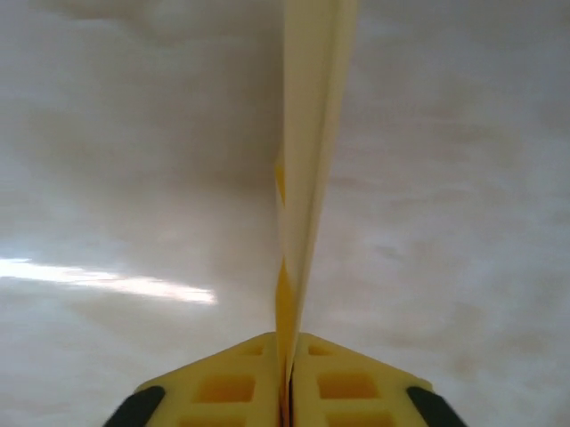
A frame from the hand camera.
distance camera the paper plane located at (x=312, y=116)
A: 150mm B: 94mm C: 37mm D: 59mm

A

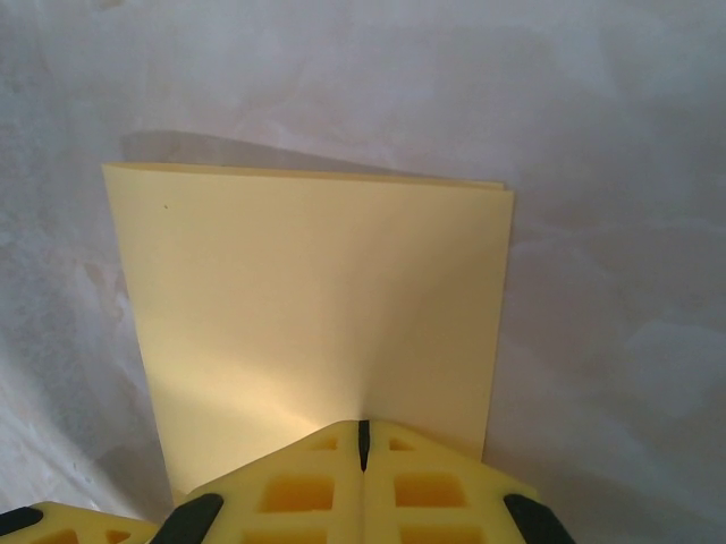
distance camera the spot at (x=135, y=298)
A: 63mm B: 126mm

B

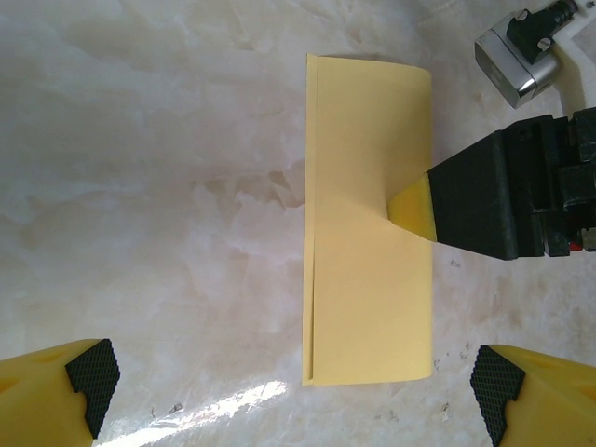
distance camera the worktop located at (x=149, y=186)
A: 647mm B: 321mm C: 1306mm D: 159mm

D

